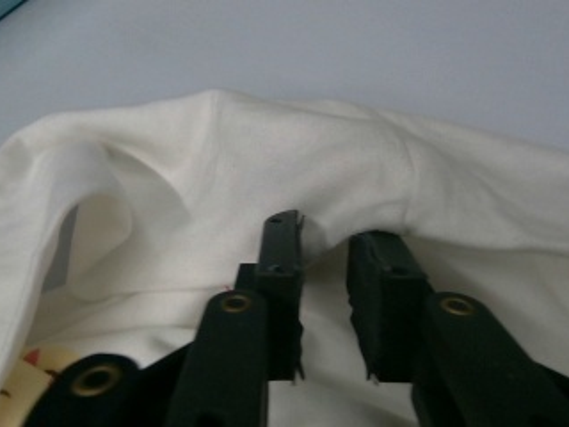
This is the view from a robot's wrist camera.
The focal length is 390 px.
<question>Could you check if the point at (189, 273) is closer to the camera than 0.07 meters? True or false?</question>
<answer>False.</answer>
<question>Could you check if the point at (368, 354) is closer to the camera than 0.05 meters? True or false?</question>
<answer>False.</answer>
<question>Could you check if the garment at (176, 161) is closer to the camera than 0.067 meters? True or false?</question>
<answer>False.</answer>
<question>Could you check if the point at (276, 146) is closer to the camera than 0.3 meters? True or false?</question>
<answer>True.</answer>
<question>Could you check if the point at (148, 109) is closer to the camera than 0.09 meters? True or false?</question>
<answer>False.</answer>
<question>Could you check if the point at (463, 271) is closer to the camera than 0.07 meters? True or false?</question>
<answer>False.</answer>
